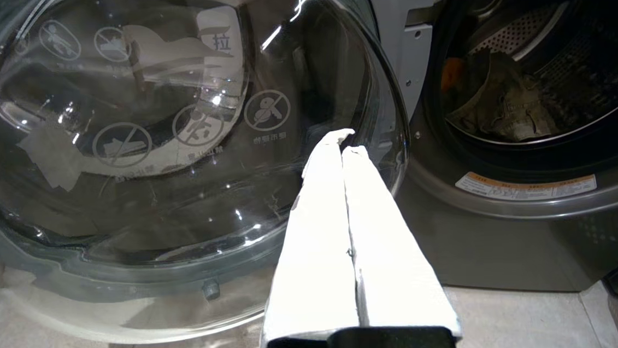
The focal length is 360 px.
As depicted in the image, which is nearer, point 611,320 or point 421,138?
point 421,138

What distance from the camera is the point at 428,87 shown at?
1.734 ft

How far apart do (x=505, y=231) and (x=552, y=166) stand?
148mm

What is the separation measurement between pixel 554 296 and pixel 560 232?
0.272 meters

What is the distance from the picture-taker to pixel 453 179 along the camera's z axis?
0.650 metres

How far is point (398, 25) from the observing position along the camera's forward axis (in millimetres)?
373

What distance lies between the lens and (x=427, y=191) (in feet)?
2.090

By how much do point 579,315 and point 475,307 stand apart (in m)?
0.241

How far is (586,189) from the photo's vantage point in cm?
63.7

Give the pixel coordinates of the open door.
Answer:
(177,136)

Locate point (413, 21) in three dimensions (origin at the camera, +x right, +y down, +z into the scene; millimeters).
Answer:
(114, -165, 386)

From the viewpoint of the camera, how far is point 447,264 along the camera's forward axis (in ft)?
2.585

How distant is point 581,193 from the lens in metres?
0.642

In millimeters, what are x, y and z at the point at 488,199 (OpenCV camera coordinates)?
(334, 47, 661)

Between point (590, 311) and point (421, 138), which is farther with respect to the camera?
point (590, 311)

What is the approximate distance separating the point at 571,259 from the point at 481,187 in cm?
30.1

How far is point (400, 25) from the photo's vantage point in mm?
375
